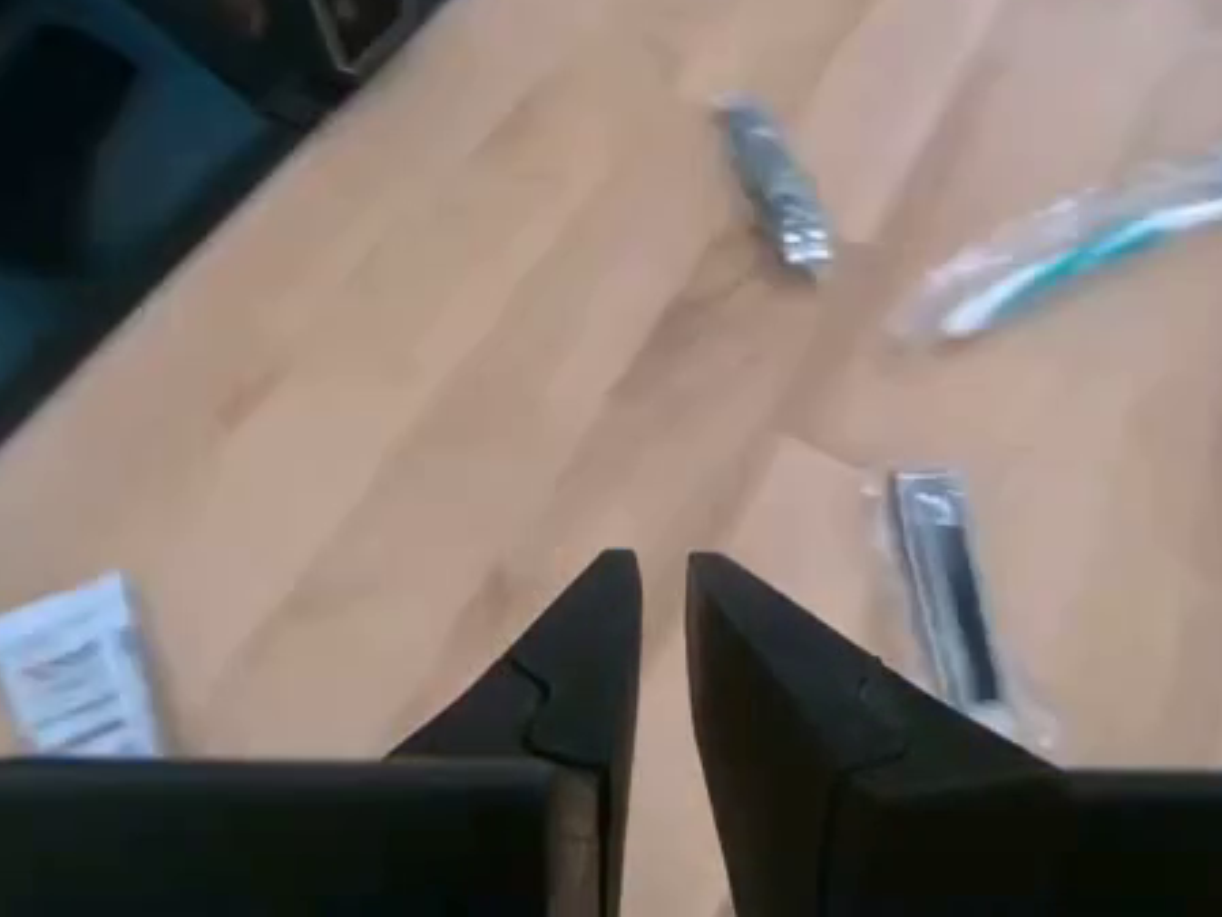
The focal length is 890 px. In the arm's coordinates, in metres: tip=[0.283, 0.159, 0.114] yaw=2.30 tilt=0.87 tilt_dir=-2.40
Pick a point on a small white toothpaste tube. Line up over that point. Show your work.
Small white toothpaste tube: at (63, 648)
Going straight down, the gripper lands at: (641, 755)
Gap right in the picture ≈ -0.148 m
Gap up in the picture ≈ 0.024 m
Picture right, in the arm's axes = (cos(yaw), sin(yaw)) = (cos(2.30), sin(2.30)) = (-0.666, 0.746)
Picture up, in the arm's axes = (-sin(yaw), cos(yaw)) = (-0.746, -0.666)
Move = gap right · picture right + gap up · picture up = -0.148 · (-0.666, 0.746) + 0.024 · (-0.746, -0.666) = (0.081, -0.126) m
Target = tip + move = (0.283, 0.159) + (0.081, -0.126) = (0.364, 0.033) m
Distance to move = √(0.081² + (-0.126)²) = 0.150 m
Lined up before the move (within 0.02 m)? 0.150 ≥ 0.02, so no
